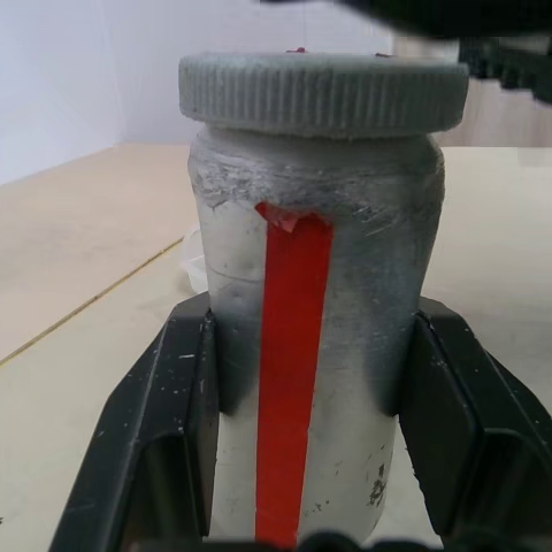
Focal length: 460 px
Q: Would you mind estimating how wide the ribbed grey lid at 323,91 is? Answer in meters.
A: 0.011 meters
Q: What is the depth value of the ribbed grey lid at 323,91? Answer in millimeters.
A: 58 millimeters
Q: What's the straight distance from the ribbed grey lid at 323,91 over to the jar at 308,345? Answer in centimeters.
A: 3.7 centimeters
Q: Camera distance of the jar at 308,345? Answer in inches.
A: 2.8 inches
